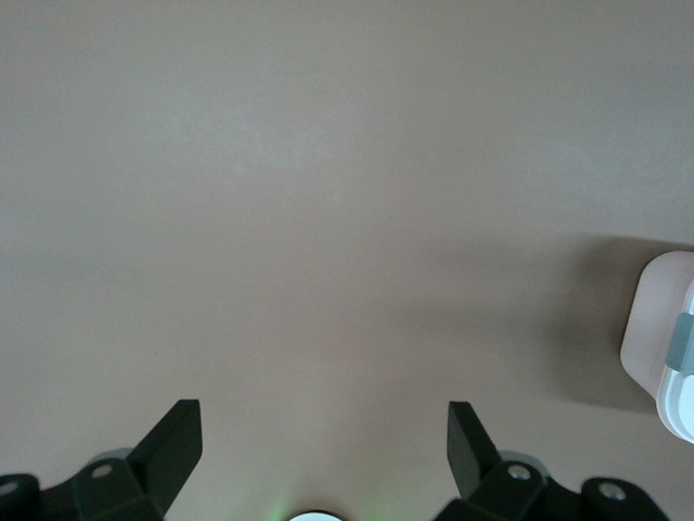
(1) The spot at (222, 405) and the spot at (313, 225): distance in metres?
Solution: 0.330 meters.
(2) So how far away from us is the spot at (539, 173) in this picture in metres?
Solution: 0.586 meters.
(3) From this vantage point, how far off is the spot at (222, 405) in metres?
Solution: 0.679 meters.
(4) What's the distance to the spot at (658, 282) from the camera position in metres?
Solution: 0.545 meters.
(5) I wonder if the spot at (639, 159) is further away from the camera than the spot at (306, 487). (Y/N)
Solution: N.
(6) Tell me the distance from the viewpoint to the spot at (137, 121). (Unit: metres)
Solution: 0.609 meters.
(7) Does the gap between the lens and the spot at (313, 225) exceed 0.3 meters? (Y/N)
Solution: Y.
